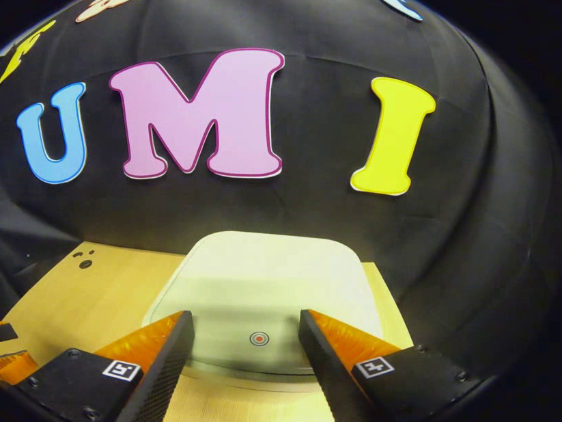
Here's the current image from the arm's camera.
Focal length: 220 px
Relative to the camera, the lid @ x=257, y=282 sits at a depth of 19.7 centimetres.
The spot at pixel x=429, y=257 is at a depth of 58.1 centimetres.
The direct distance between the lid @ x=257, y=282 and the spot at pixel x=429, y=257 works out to 65.0 centimetres.
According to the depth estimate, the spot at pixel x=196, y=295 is 16.9 centimetres from the camera.
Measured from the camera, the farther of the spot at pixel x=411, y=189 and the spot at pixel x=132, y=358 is the spot at pixel x=411, y=189.
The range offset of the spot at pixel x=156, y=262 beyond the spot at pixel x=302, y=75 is 26.0 centimetres.
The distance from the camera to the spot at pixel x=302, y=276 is 21.1 centimetres.
